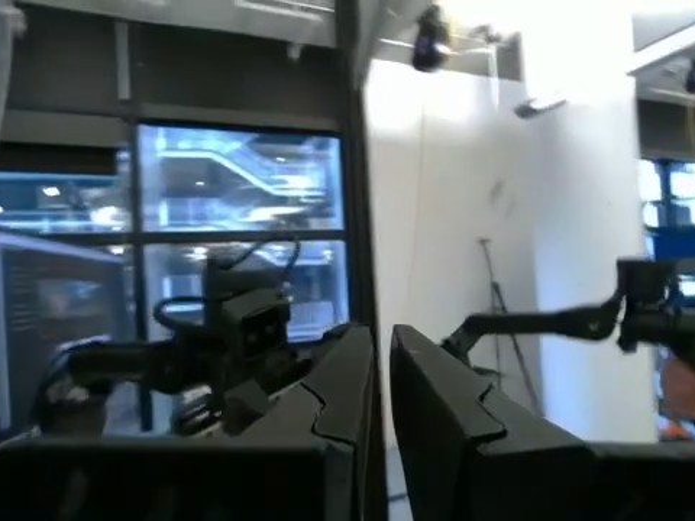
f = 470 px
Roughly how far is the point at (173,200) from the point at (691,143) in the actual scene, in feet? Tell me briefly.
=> approx 15.8 ft
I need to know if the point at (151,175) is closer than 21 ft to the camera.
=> yes
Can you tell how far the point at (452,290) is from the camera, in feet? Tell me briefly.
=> I'd say 11.6 ft.
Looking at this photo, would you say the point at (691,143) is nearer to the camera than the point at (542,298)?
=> no
